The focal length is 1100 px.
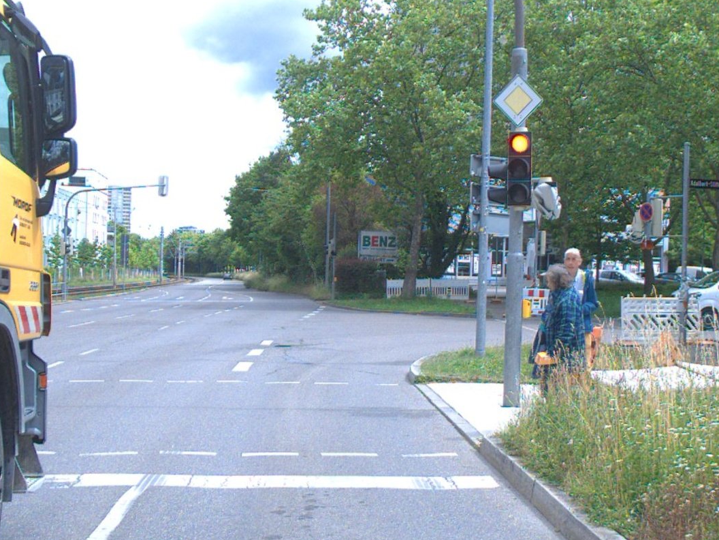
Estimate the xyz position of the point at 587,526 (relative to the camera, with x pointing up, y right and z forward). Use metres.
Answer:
(-1.40, 1.31, 6.33)

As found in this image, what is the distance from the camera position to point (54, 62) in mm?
6028

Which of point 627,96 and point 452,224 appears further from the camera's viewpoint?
point 452,224

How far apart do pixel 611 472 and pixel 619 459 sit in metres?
0.21

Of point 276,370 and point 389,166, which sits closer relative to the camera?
point 276,370

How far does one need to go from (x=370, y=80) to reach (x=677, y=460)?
4548 cm

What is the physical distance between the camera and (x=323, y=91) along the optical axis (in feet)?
170

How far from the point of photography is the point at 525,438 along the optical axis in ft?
28.7

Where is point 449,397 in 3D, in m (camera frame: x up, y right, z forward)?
(-1.54, 1.15, 13.99)

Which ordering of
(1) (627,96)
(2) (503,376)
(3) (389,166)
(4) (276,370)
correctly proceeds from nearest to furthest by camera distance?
(2) (503,376)
(4) (276,370)
(1) (627,96)
(3) (389,166)

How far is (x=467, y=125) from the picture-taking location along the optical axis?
44.9 m

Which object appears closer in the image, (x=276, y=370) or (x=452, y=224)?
(x=276, y=370)

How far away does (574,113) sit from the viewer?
4852cm

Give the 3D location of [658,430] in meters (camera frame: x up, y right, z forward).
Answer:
(-0.94, 1.83, 6.76)

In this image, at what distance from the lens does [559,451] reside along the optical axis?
7.87 meters

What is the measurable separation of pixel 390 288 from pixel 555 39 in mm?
14422

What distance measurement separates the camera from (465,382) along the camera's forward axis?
15754 millimetres

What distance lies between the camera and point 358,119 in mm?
48051

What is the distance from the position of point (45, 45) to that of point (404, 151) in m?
47.3

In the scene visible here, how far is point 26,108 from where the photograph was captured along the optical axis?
19.5 ft

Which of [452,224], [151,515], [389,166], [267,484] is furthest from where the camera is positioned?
[452,224]

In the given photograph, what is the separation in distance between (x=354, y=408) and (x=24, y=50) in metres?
7.87

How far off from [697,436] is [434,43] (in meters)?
44.3
